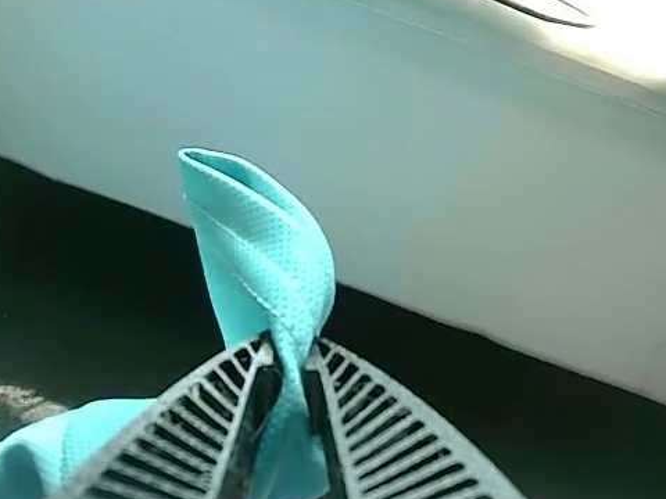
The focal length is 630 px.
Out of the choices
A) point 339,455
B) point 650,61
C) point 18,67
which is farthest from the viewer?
point 18,67

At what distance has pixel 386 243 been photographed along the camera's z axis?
50.5 cm

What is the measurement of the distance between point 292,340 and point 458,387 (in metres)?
0.386

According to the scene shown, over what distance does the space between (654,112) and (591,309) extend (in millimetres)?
177

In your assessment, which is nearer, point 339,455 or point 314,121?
point 339,455

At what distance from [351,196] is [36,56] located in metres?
0.252

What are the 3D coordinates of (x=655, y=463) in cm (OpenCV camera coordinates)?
(24.6, 16.3, 49.0)

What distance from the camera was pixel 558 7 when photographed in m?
0.345

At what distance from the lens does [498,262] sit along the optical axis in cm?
49.2

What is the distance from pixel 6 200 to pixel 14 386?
178 millimetres

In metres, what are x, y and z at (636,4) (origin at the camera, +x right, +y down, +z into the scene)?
(0.178, -0.144, 0.376)

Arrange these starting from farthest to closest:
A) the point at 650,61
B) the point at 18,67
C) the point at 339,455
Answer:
the point at 18,67, the point at 650,61, the point at 339,455

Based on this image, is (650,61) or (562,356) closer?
(650,61)

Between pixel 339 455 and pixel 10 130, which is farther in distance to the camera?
pixel 10 130

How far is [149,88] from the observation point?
45.2cm

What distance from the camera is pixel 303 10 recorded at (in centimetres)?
38.0

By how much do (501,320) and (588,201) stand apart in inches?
5.30

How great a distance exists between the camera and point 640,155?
1.331ft

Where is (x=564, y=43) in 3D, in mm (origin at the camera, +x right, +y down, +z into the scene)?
(126, -112, 347)

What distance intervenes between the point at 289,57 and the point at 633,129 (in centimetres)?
22.0

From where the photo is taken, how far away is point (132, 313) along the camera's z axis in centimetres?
46.9

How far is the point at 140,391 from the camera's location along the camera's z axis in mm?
428

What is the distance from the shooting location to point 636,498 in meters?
0.466
